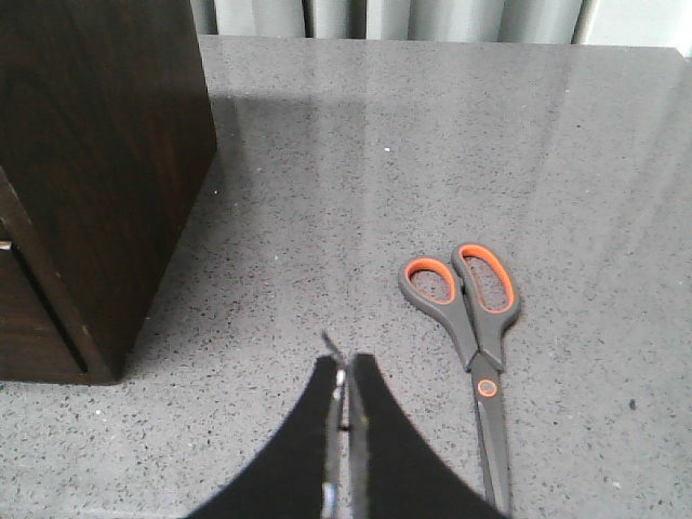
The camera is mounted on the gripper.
**Placing a thin print of this photo face up on a lightbox and looking down, which side would the drawer at <35, 351> appear on: left or right?**
left

**Seen through the front of a slide of this image, which side holds the drawer at <35, 351>, right or left?**
left

